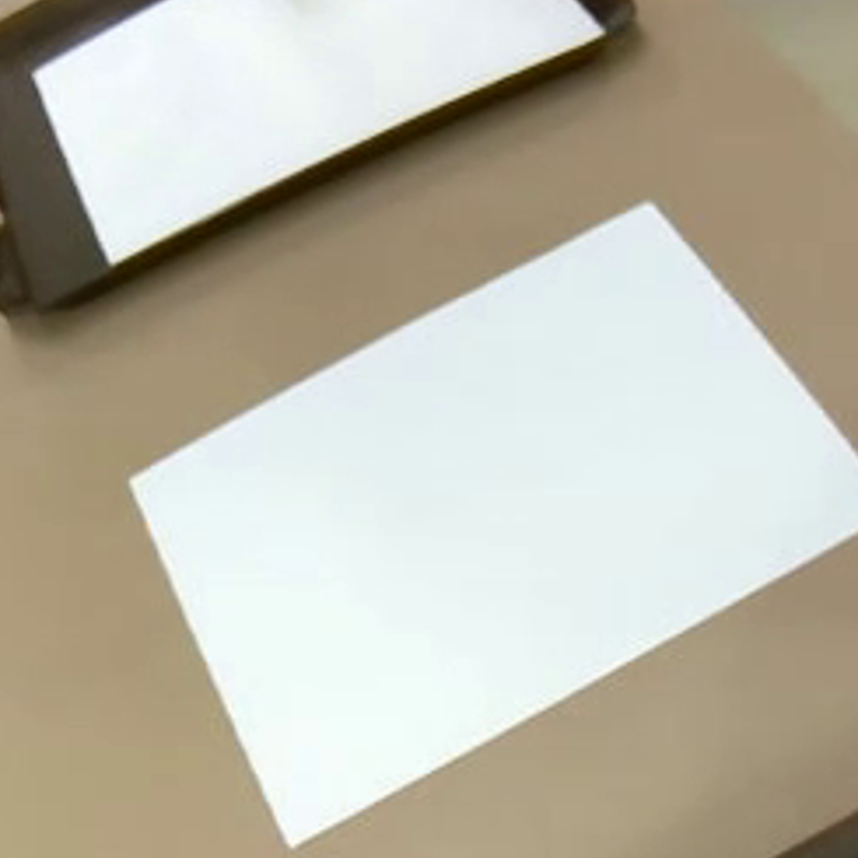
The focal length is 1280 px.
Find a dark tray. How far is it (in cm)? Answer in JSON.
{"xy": [40, 260], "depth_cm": 60.2}
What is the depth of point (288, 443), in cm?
53.5
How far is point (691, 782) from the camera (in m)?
0.437
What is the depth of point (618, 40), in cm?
57.9
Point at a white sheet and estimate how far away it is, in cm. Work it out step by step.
Position in the image: (562, 471)
Opposite edges: (209, 664), (772, 351)
Size in the image = √((772 − 209)² + (664 − 351)²) = 644 px
Real size ≈ 25.8 cm
Distance = focal length × real size / size in the image = 1280 × 25.8 / 644 = 51.3 cm
